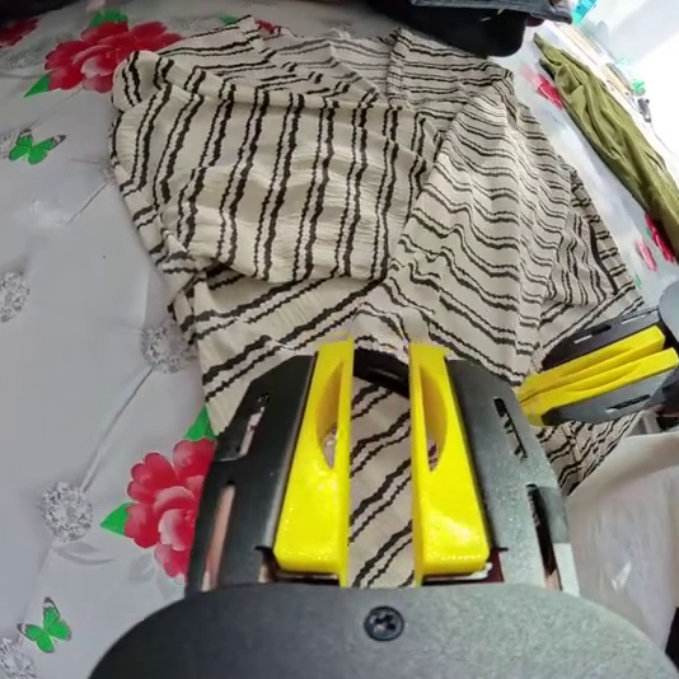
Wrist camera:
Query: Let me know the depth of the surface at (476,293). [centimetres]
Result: 29.6 centimetres.
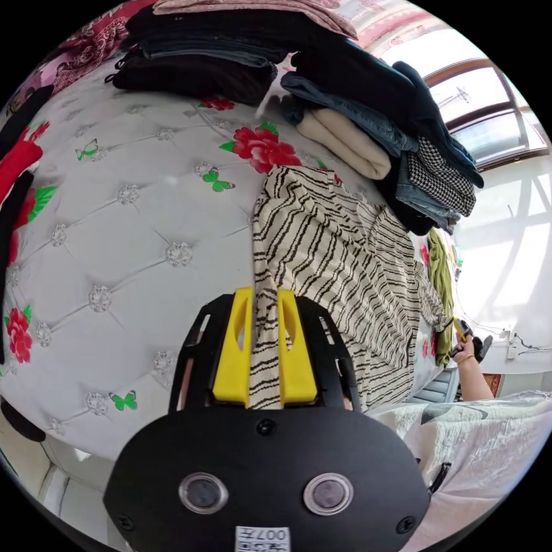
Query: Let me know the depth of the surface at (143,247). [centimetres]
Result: 19.2 centimetres.
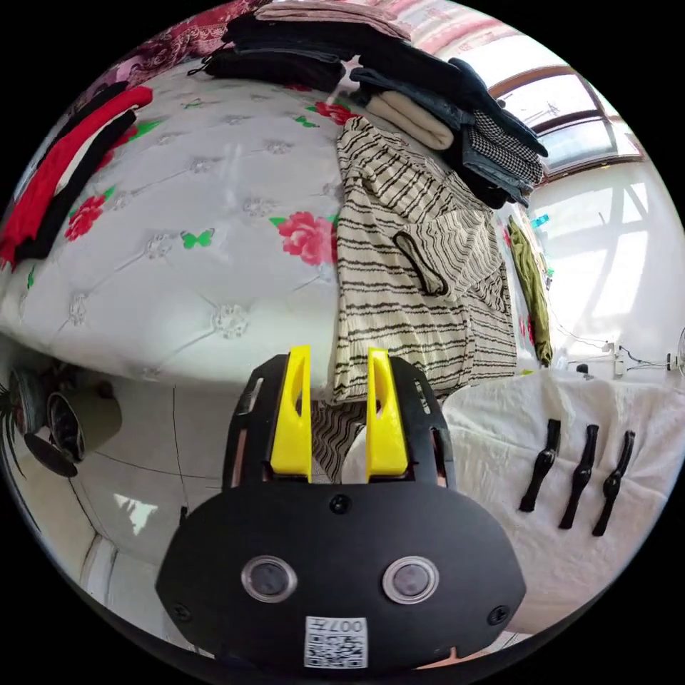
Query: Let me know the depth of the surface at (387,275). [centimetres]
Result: 26.9 centimetres.
